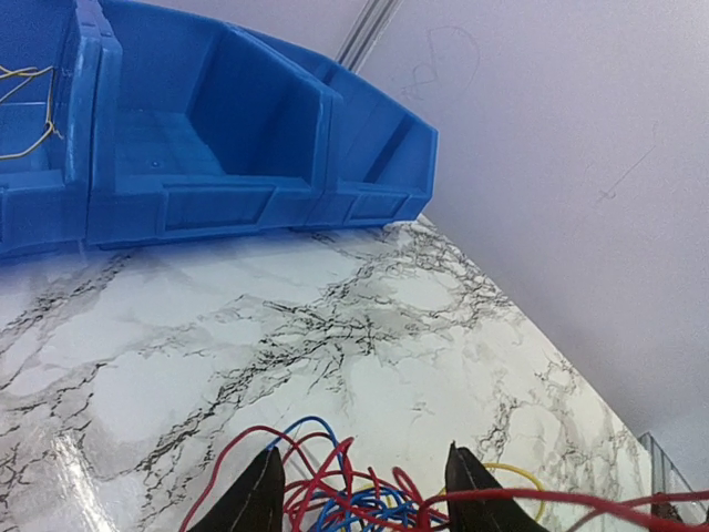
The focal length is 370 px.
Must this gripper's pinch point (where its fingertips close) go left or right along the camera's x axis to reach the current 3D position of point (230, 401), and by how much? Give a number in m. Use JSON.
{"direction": "left", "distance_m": 0.063}

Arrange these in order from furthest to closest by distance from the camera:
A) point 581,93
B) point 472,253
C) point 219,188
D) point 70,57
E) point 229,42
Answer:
point 472,253 → point 581,93 → point 229,42 → point 219,188 → point 70,57

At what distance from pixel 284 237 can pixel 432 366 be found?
5.83 inches

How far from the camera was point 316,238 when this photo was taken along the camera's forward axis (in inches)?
12.11

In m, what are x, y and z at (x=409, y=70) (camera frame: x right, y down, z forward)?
(0.074, -0.313, 0.517)

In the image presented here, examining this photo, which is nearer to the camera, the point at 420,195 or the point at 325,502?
the point at 325,502

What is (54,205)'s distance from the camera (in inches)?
4.93

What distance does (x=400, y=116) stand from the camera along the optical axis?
363 mm

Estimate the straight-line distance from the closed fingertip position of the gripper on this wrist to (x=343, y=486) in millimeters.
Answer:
81

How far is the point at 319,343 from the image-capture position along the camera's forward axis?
0.224 metres

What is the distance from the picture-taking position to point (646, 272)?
363 millimetres

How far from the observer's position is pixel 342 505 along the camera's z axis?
0.472 feet

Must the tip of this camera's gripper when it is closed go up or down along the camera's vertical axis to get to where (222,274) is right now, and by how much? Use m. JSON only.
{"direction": "up", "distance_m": 0.053}

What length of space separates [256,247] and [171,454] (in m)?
0.161

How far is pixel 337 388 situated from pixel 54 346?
151 millimetres

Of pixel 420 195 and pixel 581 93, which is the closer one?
pixel 420 195

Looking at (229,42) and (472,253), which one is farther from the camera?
(472,253)

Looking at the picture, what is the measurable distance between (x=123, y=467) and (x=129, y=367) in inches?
1.91

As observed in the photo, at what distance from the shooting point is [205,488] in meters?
0.127

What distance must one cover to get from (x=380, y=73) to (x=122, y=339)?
551 millimetres

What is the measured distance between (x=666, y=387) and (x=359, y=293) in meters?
0.422

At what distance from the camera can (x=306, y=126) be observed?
0.237 m

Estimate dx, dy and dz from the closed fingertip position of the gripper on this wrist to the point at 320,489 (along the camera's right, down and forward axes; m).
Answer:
(-0.020, 0.045, 0.057)

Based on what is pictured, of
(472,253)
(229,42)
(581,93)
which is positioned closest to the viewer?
(229,42)

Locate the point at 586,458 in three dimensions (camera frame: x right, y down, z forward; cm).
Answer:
(20.1, 16.5, 26.5)

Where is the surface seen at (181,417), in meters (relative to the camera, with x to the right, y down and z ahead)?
(-0.080, 0.064, 0.145)

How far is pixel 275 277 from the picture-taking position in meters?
0.247
